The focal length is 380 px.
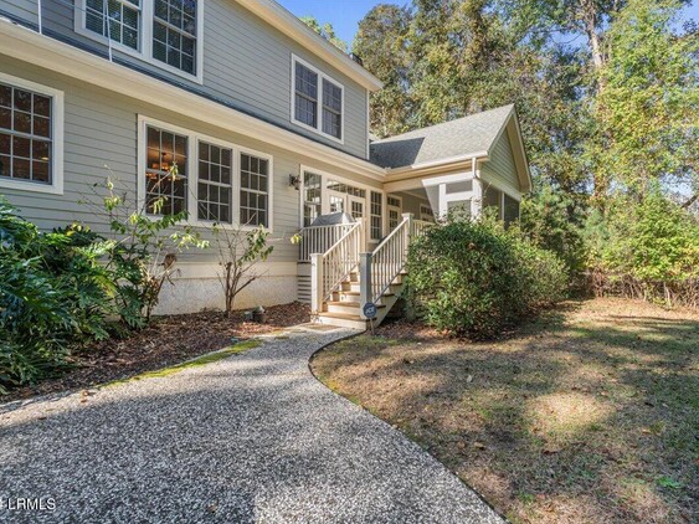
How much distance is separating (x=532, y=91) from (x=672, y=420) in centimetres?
1925

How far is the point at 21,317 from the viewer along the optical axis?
364 centimetres

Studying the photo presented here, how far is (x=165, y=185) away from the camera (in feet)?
23.2

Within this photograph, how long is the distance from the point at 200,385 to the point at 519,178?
46.4 feet

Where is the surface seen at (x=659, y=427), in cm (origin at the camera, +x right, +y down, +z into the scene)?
(231, 123, 281)

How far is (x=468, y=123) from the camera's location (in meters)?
12.3

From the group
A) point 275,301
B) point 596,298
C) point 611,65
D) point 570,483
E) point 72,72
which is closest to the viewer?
point 570,483

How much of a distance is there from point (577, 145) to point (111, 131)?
18.9m

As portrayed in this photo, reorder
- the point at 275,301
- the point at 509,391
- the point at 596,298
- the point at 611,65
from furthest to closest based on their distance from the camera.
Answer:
the point at 611,65, the point at 596,298, the point at 275,301, the point at 509,391

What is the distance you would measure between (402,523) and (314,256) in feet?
18.4

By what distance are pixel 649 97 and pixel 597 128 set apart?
3.03 meters

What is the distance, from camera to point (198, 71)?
26.2ft

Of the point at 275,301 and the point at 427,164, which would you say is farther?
the point at 427,164

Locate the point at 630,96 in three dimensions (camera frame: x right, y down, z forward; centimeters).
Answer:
(1000, -590, 1346)

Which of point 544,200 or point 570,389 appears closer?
point 570,389

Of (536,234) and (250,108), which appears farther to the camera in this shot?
(536,234)

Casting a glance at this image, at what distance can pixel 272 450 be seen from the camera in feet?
8.32

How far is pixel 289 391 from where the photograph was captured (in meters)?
3.64

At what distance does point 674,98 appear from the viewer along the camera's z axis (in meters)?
12.6

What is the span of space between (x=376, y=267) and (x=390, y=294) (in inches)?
23.2

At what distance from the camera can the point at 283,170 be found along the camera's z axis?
9.09 m

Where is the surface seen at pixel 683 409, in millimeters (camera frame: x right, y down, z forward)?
(2763, 1217, 3117)

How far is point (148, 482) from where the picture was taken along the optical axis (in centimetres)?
215
